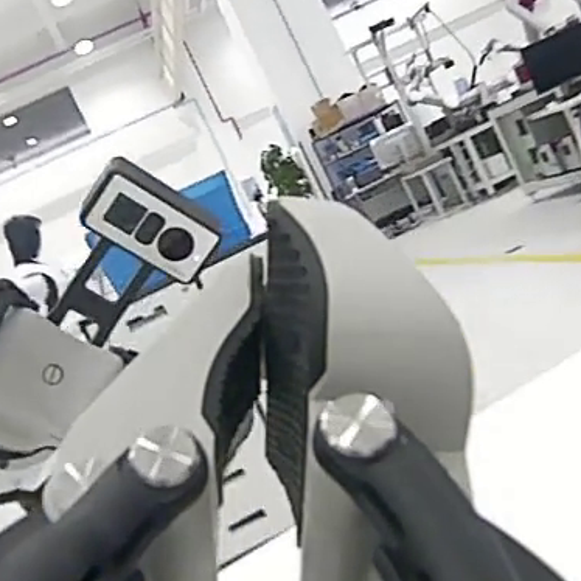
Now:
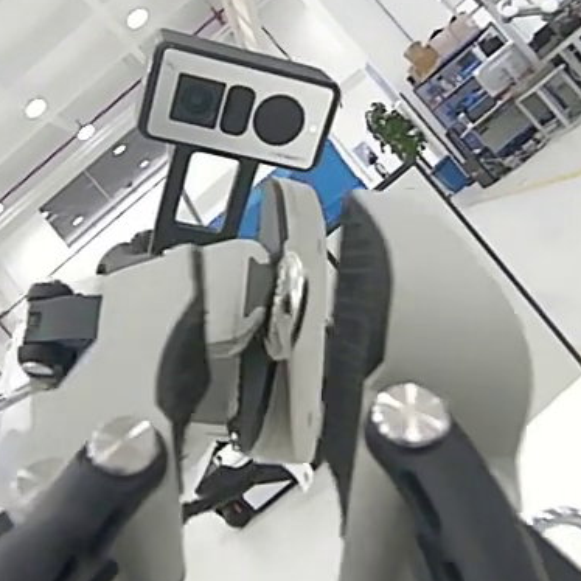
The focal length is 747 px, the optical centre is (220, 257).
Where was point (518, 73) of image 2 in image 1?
[409, 154]
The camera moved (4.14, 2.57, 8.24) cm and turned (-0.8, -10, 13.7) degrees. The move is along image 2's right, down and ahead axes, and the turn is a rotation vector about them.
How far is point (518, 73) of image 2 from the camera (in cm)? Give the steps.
In image 1: (409, 154)
Lens distortion: small
Corrected for the turn = (409, 154) rotated by (0.8, 10, -13.7) degrees = (521, 76)
Parallax in x = 521 - 518 = 3 px, too small to triangulate
Depth ≈ 548.0 cm
